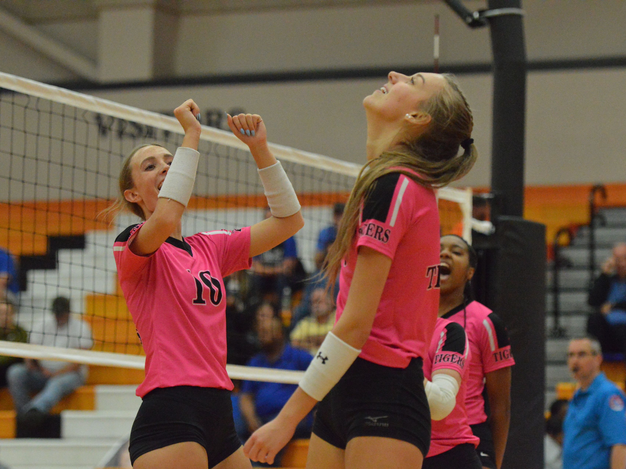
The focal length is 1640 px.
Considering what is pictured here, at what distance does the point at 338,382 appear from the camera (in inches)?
173

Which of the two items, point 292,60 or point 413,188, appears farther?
point 292,60

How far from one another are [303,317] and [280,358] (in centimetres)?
232

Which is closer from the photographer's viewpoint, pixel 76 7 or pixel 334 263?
pixel 334 263

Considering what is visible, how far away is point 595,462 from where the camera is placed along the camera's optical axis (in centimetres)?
1200

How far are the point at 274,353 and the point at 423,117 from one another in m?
9.15

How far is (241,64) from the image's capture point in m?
24.5

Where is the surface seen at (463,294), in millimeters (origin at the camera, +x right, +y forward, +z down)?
(670, 7308, 270)

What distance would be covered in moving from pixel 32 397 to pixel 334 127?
8.30 meters

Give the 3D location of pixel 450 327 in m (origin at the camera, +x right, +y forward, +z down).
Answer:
(0.50, 5.96, 0.34)

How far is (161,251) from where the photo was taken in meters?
5.53

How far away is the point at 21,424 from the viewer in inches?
606

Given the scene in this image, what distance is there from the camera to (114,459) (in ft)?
46.9

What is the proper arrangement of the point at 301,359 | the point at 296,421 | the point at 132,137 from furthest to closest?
1. the point at 132,137
2. the point at 301,359
3. the point at 296,421

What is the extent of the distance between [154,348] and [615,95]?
17.2 m

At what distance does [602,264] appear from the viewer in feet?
65.2

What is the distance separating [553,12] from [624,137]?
7.13 ft

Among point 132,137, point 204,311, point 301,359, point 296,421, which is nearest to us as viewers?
point 296,421

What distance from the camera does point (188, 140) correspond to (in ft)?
17.5

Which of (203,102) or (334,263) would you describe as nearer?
(334,263)

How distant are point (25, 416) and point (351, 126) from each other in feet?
29.5

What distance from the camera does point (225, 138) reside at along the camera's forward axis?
9107 mm

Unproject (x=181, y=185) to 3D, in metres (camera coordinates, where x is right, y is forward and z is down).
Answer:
(-0.42, 5.21, -0.16)
